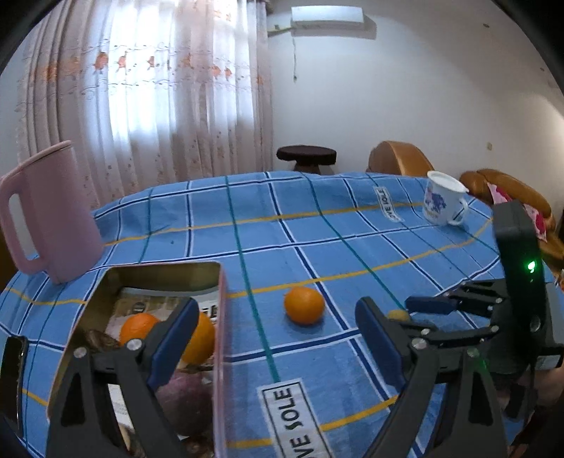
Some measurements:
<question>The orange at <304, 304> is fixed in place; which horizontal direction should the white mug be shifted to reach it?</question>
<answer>left</answer>
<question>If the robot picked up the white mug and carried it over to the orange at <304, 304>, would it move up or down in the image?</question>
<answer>down</answer>
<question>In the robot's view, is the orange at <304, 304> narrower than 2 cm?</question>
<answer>no</answer>
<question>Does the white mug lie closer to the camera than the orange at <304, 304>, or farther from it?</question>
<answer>farther</answer>
